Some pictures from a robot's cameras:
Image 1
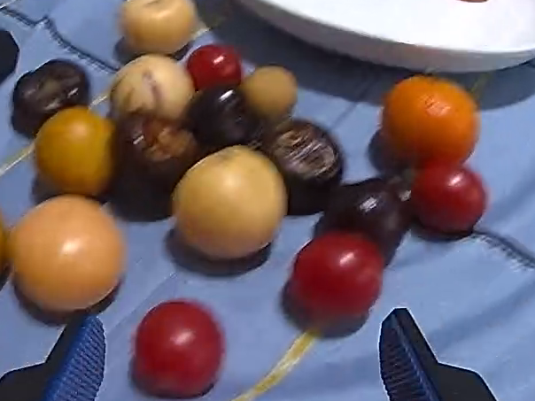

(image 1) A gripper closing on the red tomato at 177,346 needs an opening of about 2.9 centimeters.
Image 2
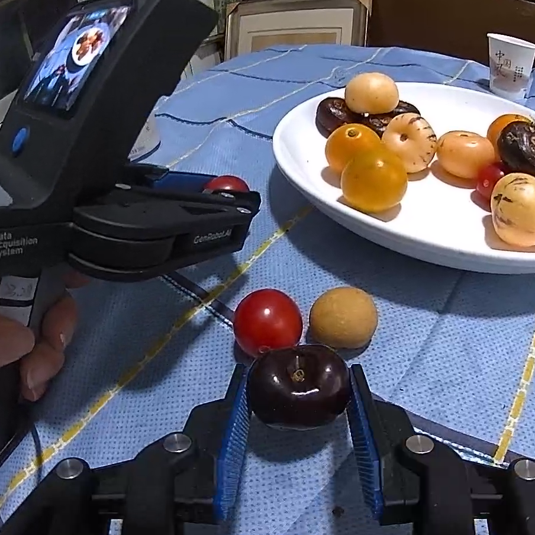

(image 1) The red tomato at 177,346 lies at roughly 15.5 centimeters from the camera.
